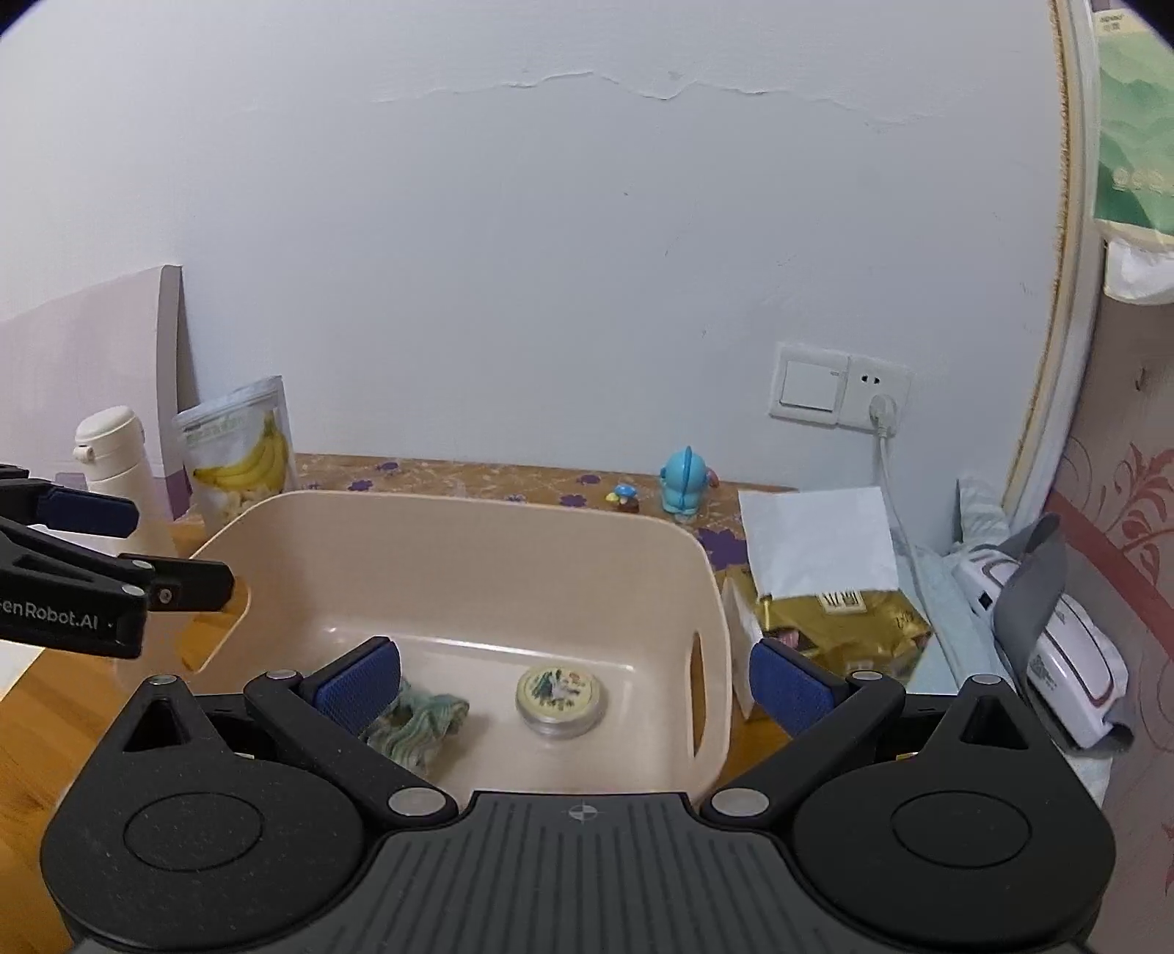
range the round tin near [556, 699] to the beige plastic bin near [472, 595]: 10 cm
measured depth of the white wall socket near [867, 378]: 57 cm
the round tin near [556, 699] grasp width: 5 cm
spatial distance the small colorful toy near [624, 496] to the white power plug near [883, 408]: 34 cm
